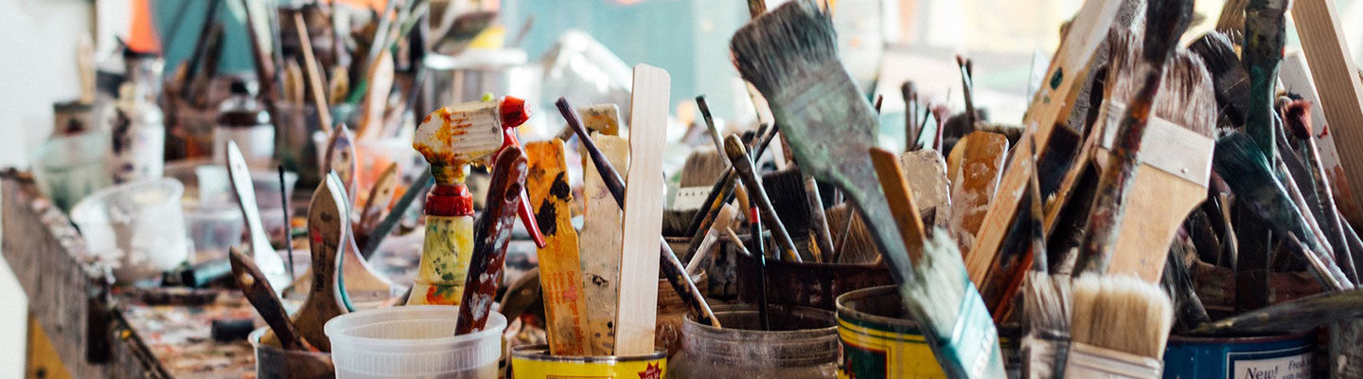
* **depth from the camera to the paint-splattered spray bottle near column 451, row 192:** 105cm
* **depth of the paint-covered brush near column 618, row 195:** 95cm
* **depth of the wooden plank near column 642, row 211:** 93cm
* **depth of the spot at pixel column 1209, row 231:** 98cm
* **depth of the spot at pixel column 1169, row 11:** 80cm
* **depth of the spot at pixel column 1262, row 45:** 90cm
